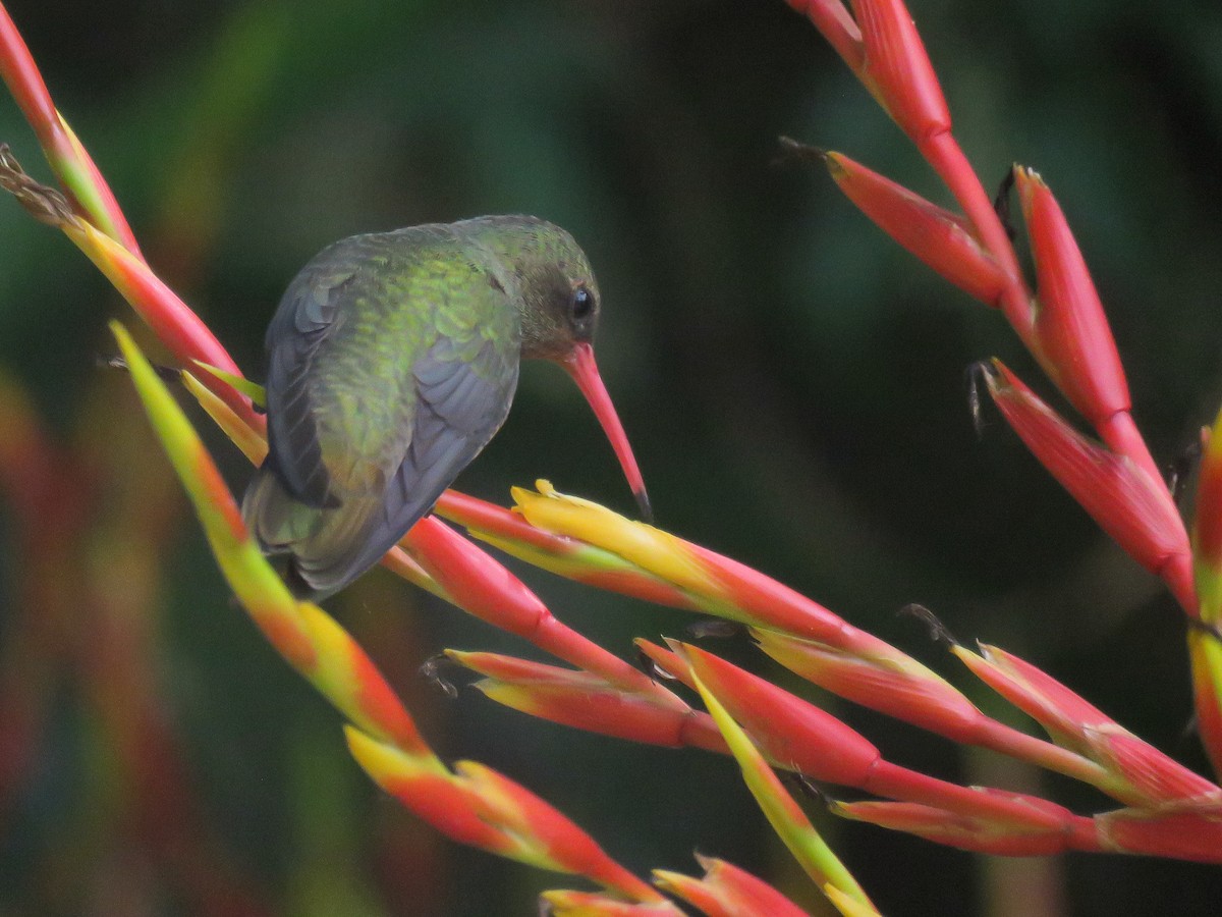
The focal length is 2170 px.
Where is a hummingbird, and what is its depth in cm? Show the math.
Pixel: (410, 380)
Endpoints: (257, 538), (557, 226)
Apparent span = sqrt((557 - 257)**2 + (538 - 226)**2) = 433 px
Actual span ~ 4.4 cm
Distance = focal length * actual span / apparent span = 2170 * 4.4 / 433 = 22.1 cm
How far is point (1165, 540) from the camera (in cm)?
16.3
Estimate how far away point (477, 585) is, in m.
0.160
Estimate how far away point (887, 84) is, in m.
0.169
